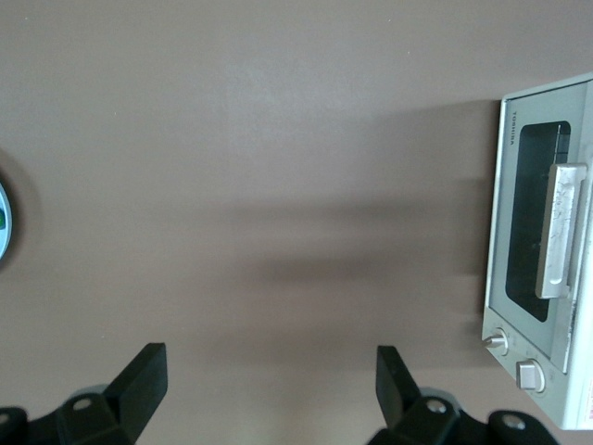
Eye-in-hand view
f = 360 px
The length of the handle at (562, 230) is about 13.5cm.
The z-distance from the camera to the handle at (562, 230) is 33.9cm.
